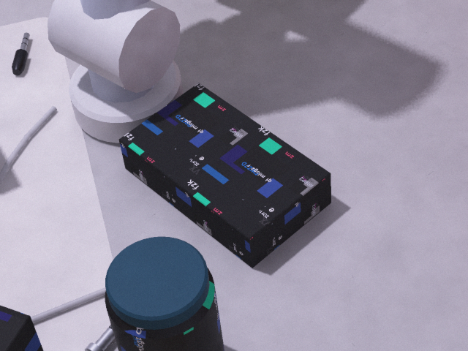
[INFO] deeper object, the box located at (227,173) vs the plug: plug
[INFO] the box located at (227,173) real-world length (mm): 172
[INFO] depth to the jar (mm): 737
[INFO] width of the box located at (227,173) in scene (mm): 105
